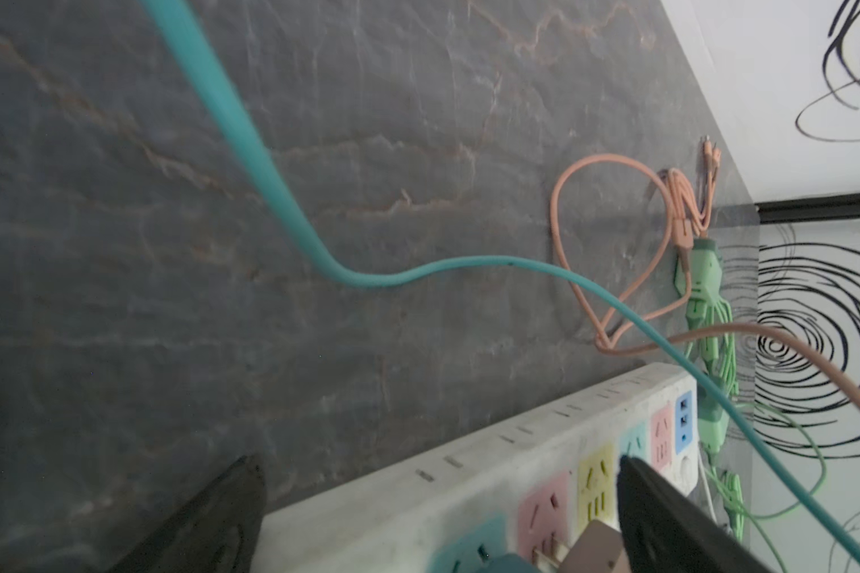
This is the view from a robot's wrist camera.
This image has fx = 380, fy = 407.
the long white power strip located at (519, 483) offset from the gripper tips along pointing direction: 1.7 centimeters.
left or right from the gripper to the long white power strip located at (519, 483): Right.
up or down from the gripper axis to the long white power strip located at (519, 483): Down.
